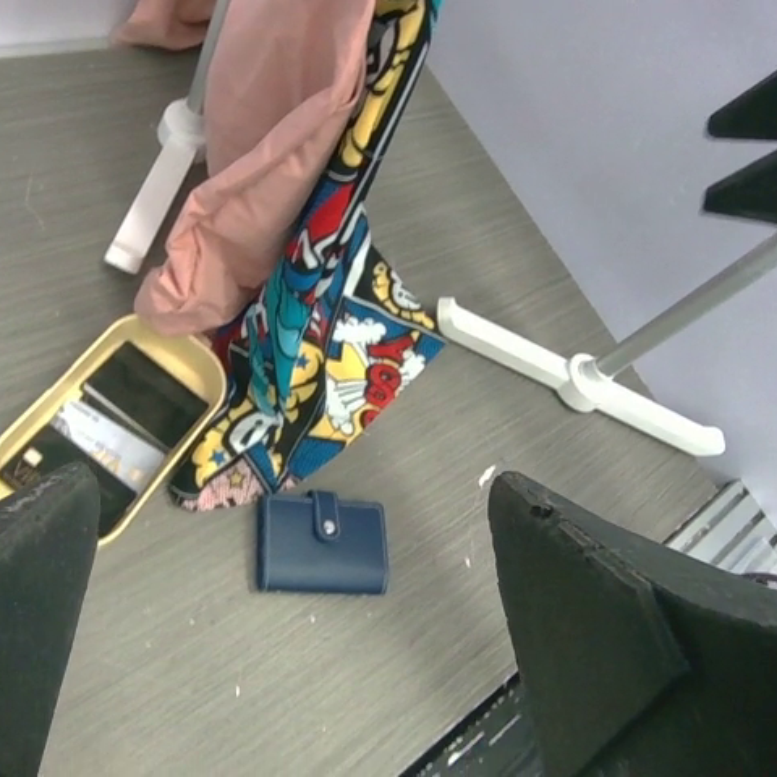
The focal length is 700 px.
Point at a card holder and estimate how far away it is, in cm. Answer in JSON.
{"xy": [324, 543], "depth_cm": 54.8}
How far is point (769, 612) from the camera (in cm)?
6.7
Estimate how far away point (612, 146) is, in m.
0.765
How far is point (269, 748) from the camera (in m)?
0.489
